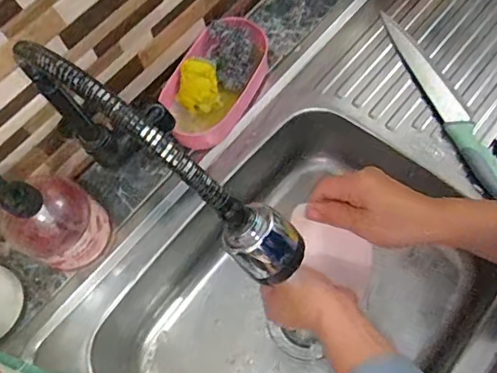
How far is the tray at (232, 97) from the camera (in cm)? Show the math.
Edge pixels: (259, 27), (176, 138)
True size ≈ 16.8 cm
Size in the image = √((259 − 176)² + (138 − 27)²) = 139 px
Focal length ≈ 510 px
Depth = focal length × true size / size in the image = 510 × 16.8 / 139 = 61.6 cm
